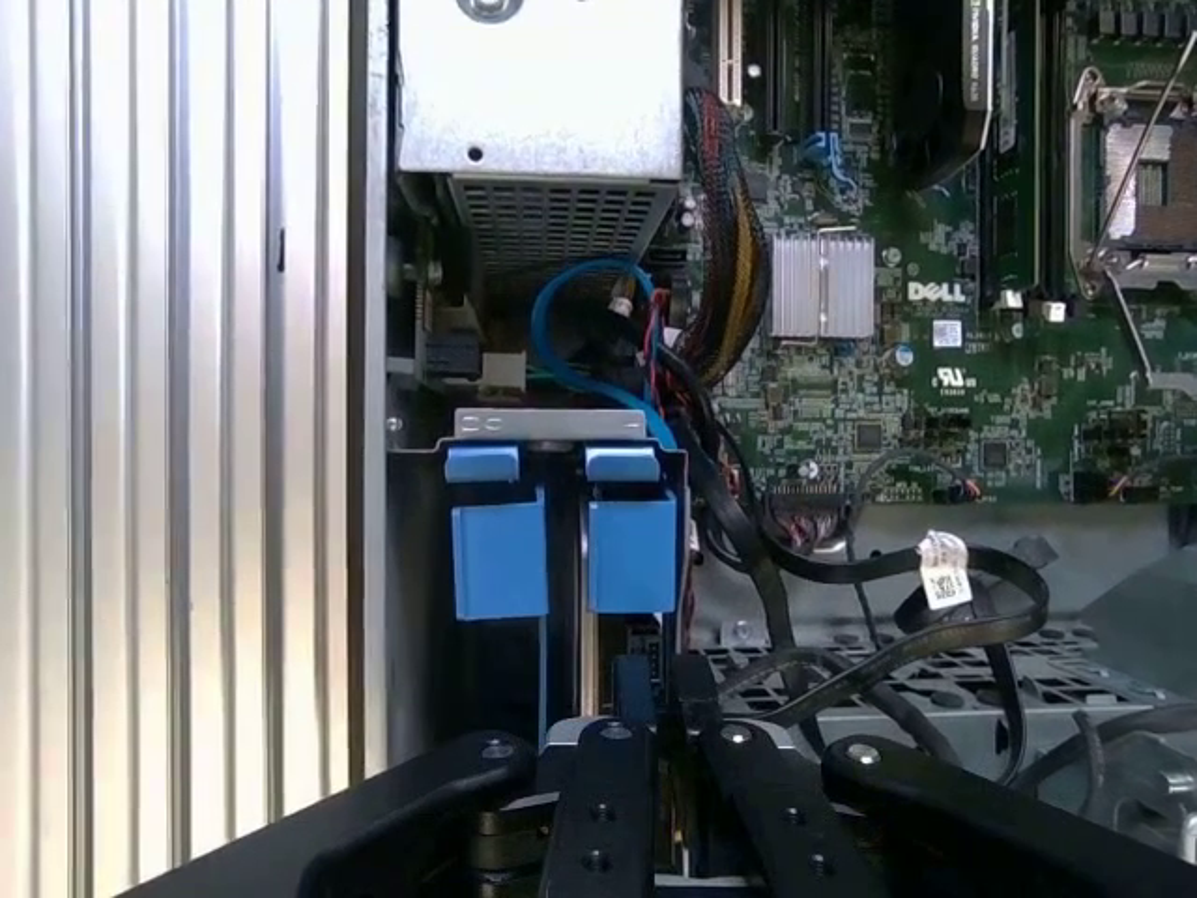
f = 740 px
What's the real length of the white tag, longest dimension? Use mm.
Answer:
21
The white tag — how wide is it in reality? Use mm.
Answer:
14
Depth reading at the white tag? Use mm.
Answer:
206
